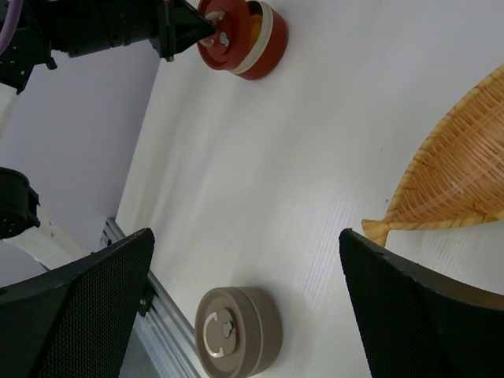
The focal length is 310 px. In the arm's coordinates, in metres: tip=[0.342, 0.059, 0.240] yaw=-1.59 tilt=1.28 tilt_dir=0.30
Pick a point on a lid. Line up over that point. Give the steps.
Lid: pixel (223, 35)
Spot straight below the gripper: (411, 255)
Offset right in the picture ≈ -0.186 m
Offset up in the picture ≈ 0.321 m
Picture right, in the arm's axes = (cos(yaw), sin(yaw)) = (cos(-1.59), sin(-1.59)) = (-0.019, -1.000)
Picture up, in the arm's axes = (-sin(yaw), cos(yaw)) = (1.000, -0.019)
Move = offset right × picture right + offset up × picture up = -0.186 × (-0.019, -1.000) + 0.321 × (1.000, -0.019) = (0.325, 0.180) m
Target = tip + move = (0.342, 0.059) + (0.325, 0.180) = (0.667, 0.239) m
Length of the move = √(0.325² + 0.180²) = 0.372 m
Lined up before moving (within 0.02 m)? 0.372 ≥ 0.02, so no
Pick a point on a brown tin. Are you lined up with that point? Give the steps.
Brown tin: pixel (237, 331)
Spot straight below the gripper: (411, 255)
Offset right in the picture ≈ -0.196 m
Offset up in the picture ≈ -0.085 m
Picture right, in the arm's axes = (cos(yaw), sin(yaw)) = (cos(-1.59), sin(-1.59)) = (-0.019, -1.000)
Picture up, in the arm's axes = (-sin(yaw), cos(yaw)) = (1.000, -0.019)
Move = offset right × picture right + offset up × picture up = -0.196 × (-0.019, -1.000) + (-0.085) × (1.000, -0.019) = (-0.081, 0.198) m
Target = tip + move = (0.342, 0.059) + (-0.081, 0.198) = (0.261, 0.257) m
Length of the move = √((-0.081)² + 0.198²) = 0.214 m
Lined up (within 0.02 m)? 0.214 ≥ 0.02, so no
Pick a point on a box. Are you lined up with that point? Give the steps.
Box: pixel (266, 47)
Spot straight below the gripper: (411, 255)
Offset right in the picture ≈ -0.150 m
Offset up in the picture ≈ 0.310 m
Picture right, in the arm's axes = (cos(yaw), sin(yaw)) = (cos(-1.59), sin(-1.59)) = (-0.019, -1.000)
Picture up, in the arm's axes = (-sin(yaw), cos(yaw)) = (1.000, -0.019)
Move = offset right × picture right + offset up × picture up = -0.150 × (-0.019, -1.000) + 0.310 × (1.000, -0.019) = (0.313, 0.144) m
Target = tip + move = (0.342, 0.059) + (0.313, 0.144) = (0.655, 0.203) m
Length of the move = √(0.313² + 0.144²) = 0.345 m
Lined up (within 0.02 m)? 0.345 ≥ 0.02, so no
